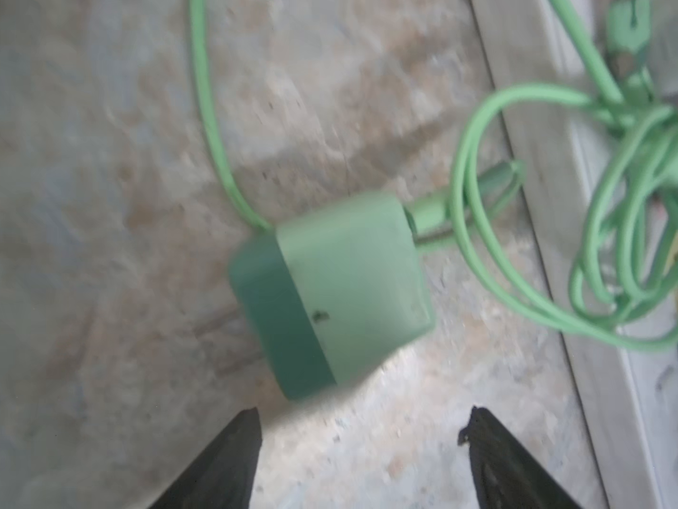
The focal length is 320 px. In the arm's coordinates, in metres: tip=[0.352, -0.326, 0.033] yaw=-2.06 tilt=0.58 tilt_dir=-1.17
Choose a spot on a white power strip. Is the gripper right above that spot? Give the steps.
White power strip: pixel (673, 460)
Spot straight below the gripper: (349, 391)
Error right in the picture ≈ 0.141 m
Error up in the picture ≈ -0.043 m
Picture right, in the arm's axes = (cos(yaw), sin(yaw)) = (cos(-2.06), sin(-2.06)) = (-0.470, -0.883)
Picture up, in the arm's axes = (-sin(yaw), cos(yaw)) = (0.883, -0.470)
Move = error right × picture right + error up × picture up = 0.141 × (-0.470, -0.883) + (-0.043) × (0.883, -0.470) = (-0.104, -0.104) m
Goal = tip + move = (0.352, -0.326) + (-0.104, -0.104) = (0.248, -0.430) m
Length of the move = √((-0.104)² + (-0.104)²) = 0.147 m
Lined up (within 0.02 m)? 0.147 ≥ 0.02, so no
